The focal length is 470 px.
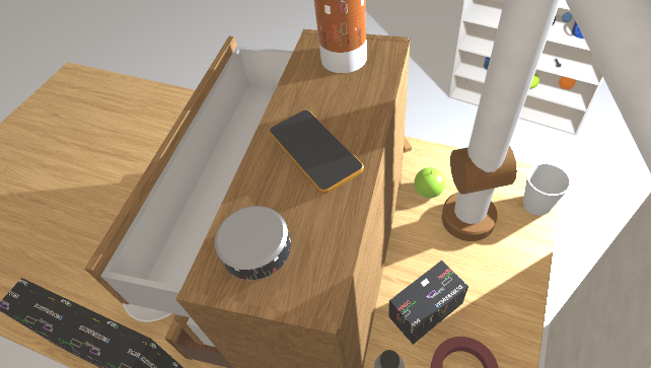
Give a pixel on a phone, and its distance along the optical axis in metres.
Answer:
(316,151), 0.640 metres

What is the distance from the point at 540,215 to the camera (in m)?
0.987

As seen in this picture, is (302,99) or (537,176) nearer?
(302,99)

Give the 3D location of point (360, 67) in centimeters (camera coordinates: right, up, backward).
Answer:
(5.7, 18.9, -75.3)

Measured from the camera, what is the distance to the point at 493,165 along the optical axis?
2.633ft

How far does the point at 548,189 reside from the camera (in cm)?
99.4

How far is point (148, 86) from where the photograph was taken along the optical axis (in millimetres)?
1376

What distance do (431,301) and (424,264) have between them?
5.43 inches

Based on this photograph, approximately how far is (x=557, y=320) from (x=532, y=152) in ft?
2.782

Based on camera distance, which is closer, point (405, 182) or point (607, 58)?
point (607, 58)

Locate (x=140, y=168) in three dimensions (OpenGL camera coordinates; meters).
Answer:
(-0.465, 0.038, -1.178)

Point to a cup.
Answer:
(547,184)

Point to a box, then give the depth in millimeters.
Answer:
[95,339], 718 millimeters

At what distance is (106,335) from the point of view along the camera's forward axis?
0.720 metres

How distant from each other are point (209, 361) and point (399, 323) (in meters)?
0.349

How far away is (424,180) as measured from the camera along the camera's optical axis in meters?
1.001

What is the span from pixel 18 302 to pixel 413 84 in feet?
6.823

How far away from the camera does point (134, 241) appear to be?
0.645 metres

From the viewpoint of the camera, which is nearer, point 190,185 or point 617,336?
point 190,185

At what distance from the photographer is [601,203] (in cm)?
191.3
